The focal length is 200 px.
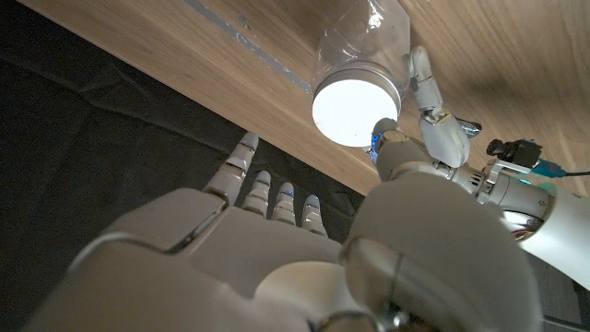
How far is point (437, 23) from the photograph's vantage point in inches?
9.22

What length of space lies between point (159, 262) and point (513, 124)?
501 mm

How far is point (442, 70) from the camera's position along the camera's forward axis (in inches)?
11.13

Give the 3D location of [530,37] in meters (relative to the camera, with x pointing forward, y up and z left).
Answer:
(0.226, 0.136, -0.264)

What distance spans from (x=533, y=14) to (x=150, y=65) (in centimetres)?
51.4

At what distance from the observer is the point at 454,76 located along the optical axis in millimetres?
286

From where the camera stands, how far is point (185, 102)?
461mm

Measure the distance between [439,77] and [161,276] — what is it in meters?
0.37

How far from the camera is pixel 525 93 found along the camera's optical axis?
0.28 meters

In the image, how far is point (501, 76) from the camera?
0.27 m

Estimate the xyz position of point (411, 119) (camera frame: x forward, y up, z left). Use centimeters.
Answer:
(35.7, 8.3, -21.1)

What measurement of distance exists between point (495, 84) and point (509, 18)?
0.10m

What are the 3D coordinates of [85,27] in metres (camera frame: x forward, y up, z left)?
(0.312, 0.202, 0.314)

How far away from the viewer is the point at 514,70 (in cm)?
26.1

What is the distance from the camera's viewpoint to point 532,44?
232 millimetres

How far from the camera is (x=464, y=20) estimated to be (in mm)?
226
